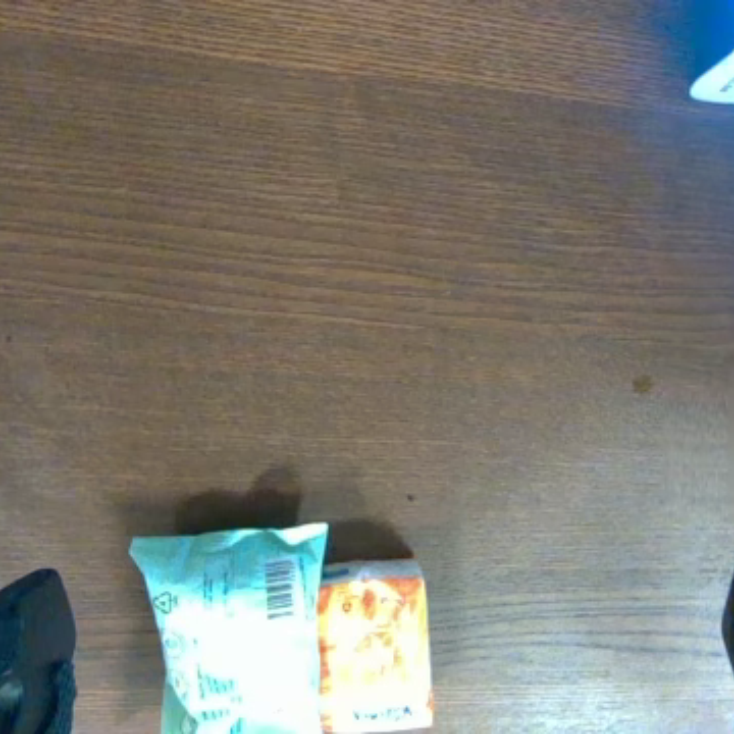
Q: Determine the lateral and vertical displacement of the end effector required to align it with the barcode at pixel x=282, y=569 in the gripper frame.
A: left: 5 centimetres, down: 13 centimetres
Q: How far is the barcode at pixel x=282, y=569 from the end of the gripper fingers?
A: 20 centimetres
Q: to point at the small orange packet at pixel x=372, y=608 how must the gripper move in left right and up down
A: left: 1 centimetre; down: 15 centimetres
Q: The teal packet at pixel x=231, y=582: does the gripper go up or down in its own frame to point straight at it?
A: down
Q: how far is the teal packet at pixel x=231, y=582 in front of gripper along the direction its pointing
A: 13 centimetres
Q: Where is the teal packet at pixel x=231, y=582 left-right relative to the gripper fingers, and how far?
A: left: 7 centimetres
